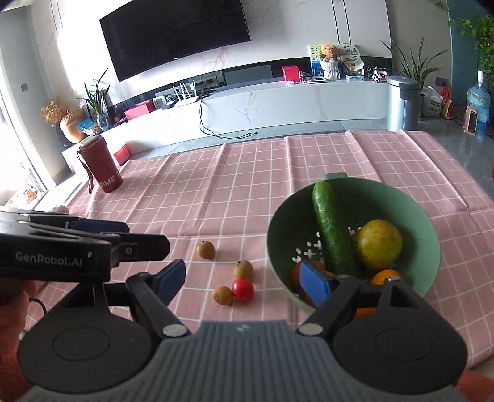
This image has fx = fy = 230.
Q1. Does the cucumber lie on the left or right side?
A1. Right.

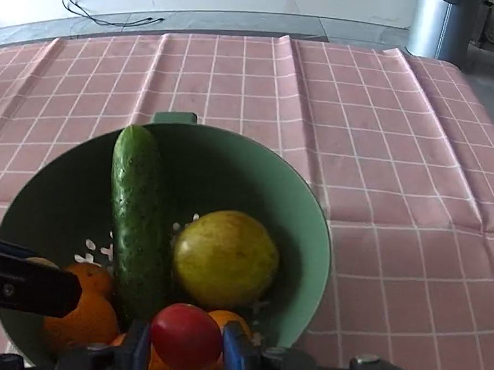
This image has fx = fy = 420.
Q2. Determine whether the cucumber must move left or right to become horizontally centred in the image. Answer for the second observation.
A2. Right.

